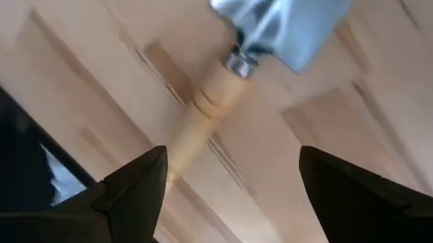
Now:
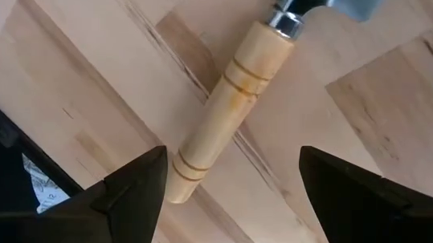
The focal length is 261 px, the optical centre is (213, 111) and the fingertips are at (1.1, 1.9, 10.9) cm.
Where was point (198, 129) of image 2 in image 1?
[175, 140]
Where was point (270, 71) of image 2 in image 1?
[228, 102]
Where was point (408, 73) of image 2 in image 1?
[344, 108]
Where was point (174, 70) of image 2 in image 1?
[159, 85]
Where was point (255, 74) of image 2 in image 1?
[215, 104]
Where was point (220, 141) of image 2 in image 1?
[192, 151]
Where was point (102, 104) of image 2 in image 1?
[101, 107]
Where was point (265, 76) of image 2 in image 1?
[224, 107]
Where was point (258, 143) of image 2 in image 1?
[227, 149]
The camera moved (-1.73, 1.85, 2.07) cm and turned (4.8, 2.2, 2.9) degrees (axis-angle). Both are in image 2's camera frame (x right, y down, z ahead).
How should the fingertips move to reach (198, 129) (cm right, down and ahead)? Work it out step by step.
In image 1: (175, 140)
Lens distortion: small
With the camera's turn undone = (175, 140) rotated by (-4.8, -2.2, -2.9) degrees = (166, 165)
Disparity in y = 165 − 129 = 36 px
Pixels from centre = 165 − 111 = 54 px
Depth = (focal length × move down − pixels from centre × move ahead) / disparity = (261 × 1.85 − 54 × 2.07) / 36 = (482.85 − 111.78) / 36 = 371.07 / 36 = 10.3 cm
Right of the camera = (x − centre x) × depth / focal length = (198 − 213) × 10.3 / 261 = -0.6 cm
Down from the camera = (y − centre y) × depth / focal length = (129 − 111) × 10.3 / 261 = 0.7 cm
From the fingertips = (right, down, depth) − fingertips = (-0.6, 0.7, 10.3) − (1.1, 1.9, 10.9) = (-1.7, -1.2, -0.6) cm
Between the fingers? maybe
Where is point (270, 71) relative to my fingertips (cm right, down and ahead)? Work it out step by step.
In image 1: (228, 102)
Lens distortion: small
With the camera's turn undone = (228, 102) rotated by (-4.8, -2.2, -2.9) degrees = (218, 123)
Disparity in x = 218 − 270 = -52 px
Pixels from centre = 218 − 213 = 5 px
Depth = (focal length × move right − pixels from centre × move ahead) / disparity = (261 × (-1.73) − 5 × 2.07) / (-52) = (-451.53 − 10.35) / (-52) = -461.88 / (-52) = 8.9 cm
Right of the camera = (x − centre x) × depth / focal length = (270 − 213) × 8.9 / 261 = 1.9 cm
Down from the camera = (y − centre y) × depth / focal length = (71 − 111) × 8.9 / 261 = -1.4 cm
From the fingertips = (right, down, depth) − fingertips = (1.9, -1.4, 8.9) − (1.1, 1.9, 10.9) = (0.8, -3.3, -2.0) cm
Between the fingers? no
